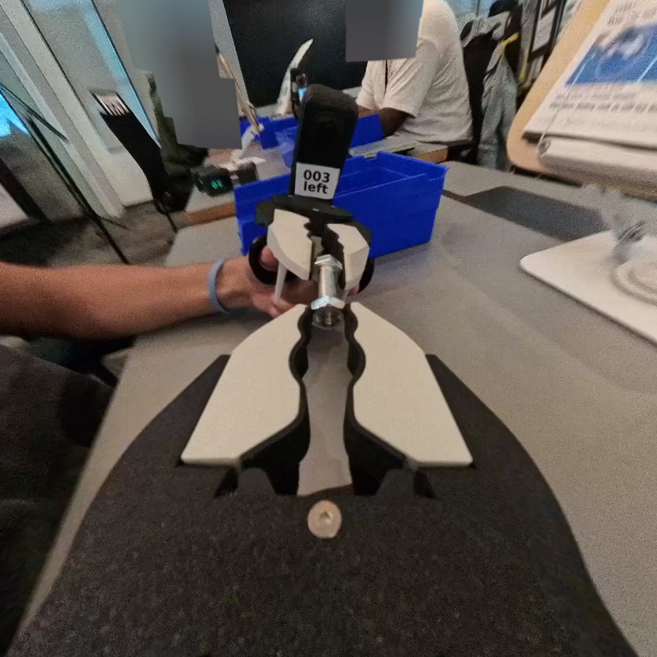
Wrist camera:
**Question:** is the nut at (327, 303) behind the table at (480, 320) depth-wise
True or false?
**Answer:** false

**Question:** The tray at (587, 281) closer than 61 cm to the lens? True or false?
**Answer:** true

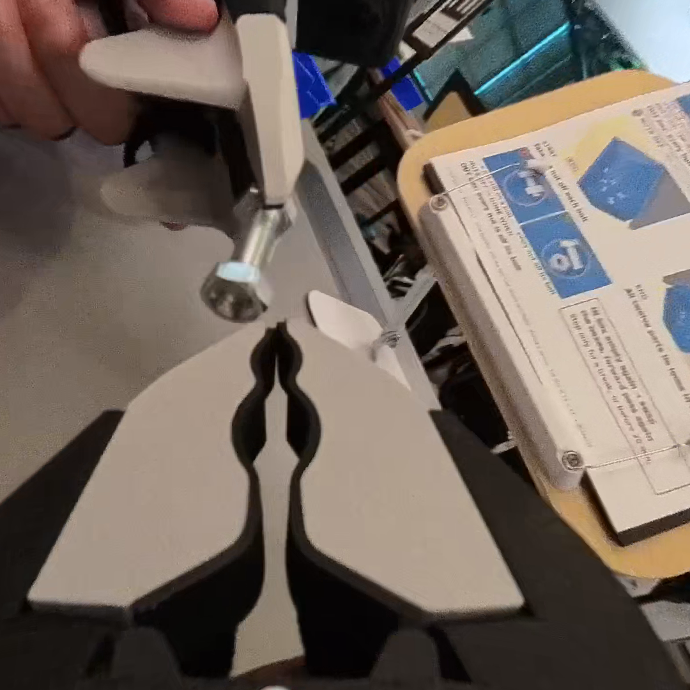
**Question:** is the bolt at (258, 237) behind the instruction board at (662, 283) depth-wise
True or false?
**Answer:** false

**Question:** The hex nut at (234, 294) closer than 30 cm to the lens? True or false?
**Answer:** true

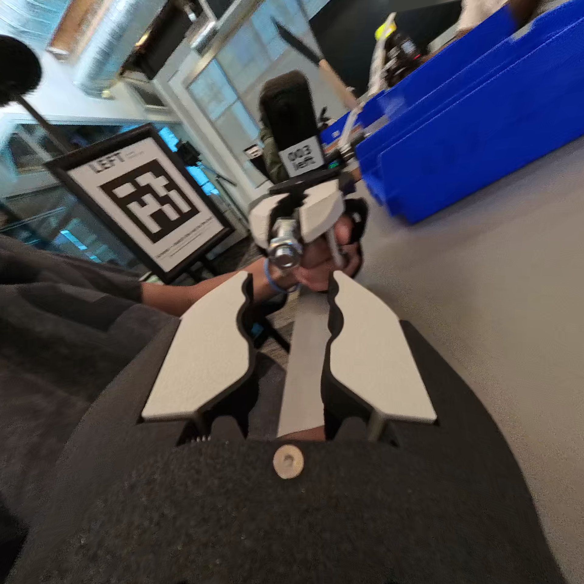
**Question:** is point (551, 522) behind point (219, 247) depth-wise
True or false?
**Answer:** false

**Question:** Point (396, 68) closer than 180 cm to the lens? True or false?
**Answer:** true

